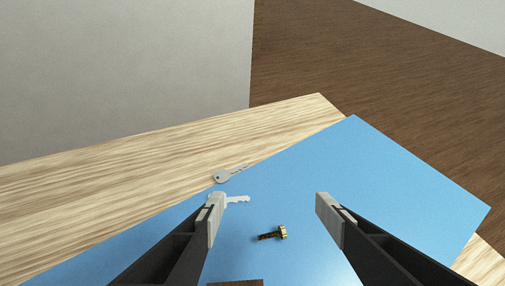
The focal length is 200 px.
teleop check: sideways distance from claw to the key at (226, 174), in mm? left 47 millimetres
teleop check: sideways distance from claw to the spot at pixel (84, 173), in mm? left 226 millimetres
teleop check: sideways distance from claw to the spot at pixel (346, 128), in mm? right 144 millimetres
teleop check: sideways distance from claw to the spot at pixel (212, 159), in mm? left 70 millimetres
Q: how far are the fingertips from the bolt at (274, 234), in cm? ~7.6 centimetres
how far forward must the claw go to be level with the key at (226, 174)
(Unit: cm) ~10.8 centimetres
